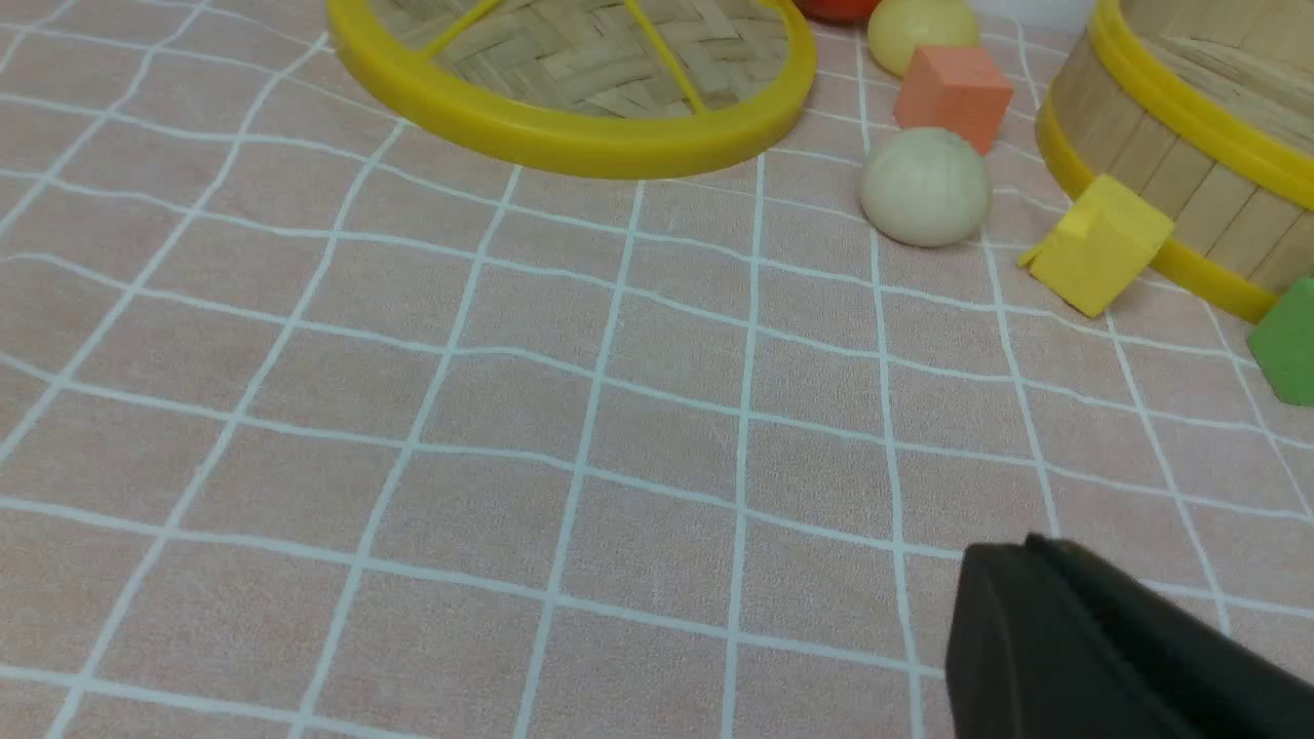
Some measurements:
1. is the yellow block at (1099, 244) thinner than 10 cm across
Yes
2. Find the distance between the bench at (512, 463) and the camera. Reply in plain English.
Maybe 26.0 cm.
3. The salmon block at (952, 95) or the yellow block at (1099, 244), which one's closer? Reply in plain English.
The yellow block.
